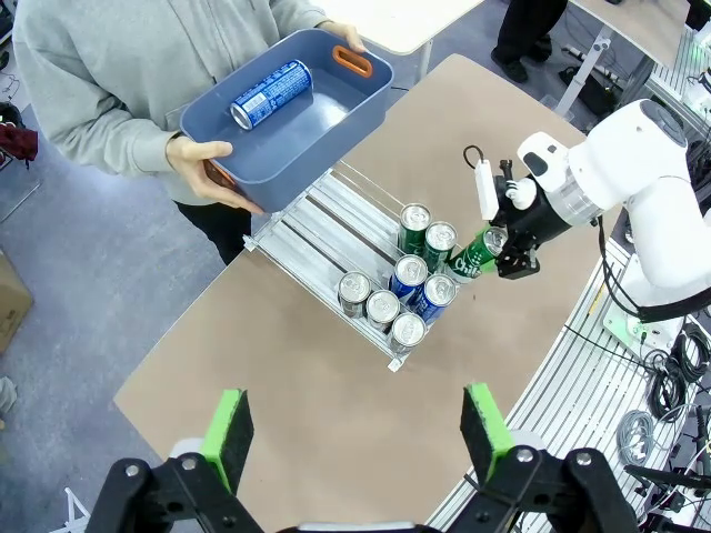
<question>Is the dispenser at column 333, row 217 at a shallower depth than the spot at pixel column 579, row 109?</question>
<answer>Yes.</answer>
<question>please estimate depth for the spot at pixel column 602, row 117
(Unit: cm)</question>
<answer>About 205.9 cm.</answer>
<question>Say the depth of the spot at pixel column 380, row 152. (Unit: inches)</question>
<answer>About 33.5 in.</answer>
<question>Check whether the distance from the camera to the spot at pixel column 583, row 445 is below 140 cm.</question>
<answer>Yes.</answer>
